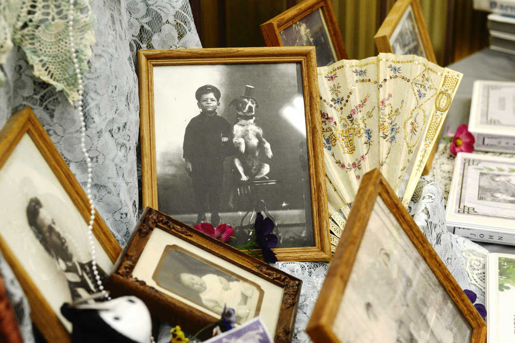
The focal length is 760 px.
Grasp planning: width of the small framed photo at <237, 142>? It's about 26.0 cm across.
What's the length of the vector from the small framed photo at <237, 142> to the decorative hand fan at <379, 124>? 20.5 cm
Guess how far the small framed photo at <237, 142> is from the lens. Roughly 94.2 cm.
